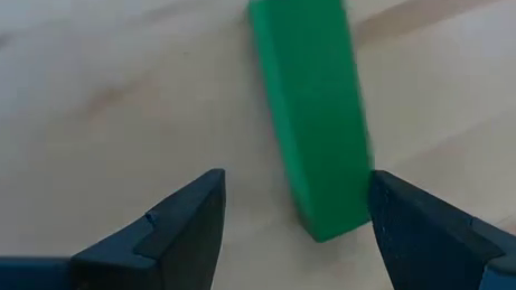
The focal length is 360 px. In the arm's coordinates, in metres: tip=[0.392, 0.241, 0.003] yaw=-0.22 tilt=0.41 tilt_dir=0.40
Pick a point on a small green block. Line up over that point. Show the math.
Small green block: pixel (313, 104)
Where the gripper would land: (303, 188)
Offset right in the picture ≈ 0.003 m
Offset up in the picture ≈ 0.025 m
Picture right, in the arm's axes = (cos(yaw), sin(yaw)) = (cos(-0.22), sin(-0.22)) = (0.976, -0.218)
Picture up, in the arm's axes = (-sin(yaw), cos(yaw)) = (0.218, 0.976)
Move = offset right * picture right + offset up * picture up = 0.003 * (0.976, -0.218) + 0.025 * (0.218, 0.976) = (0.008, 0.024) m
New position = tip + move = (0.392, 0.241) + (0.008, 0.024) = (0.400, 0.265) m
Length of the move = sqrt(0.008^2 + 0.024^2) = 0.025 m
Already lined up (within 0.02 m)? 0.025 >= 0.02, so no
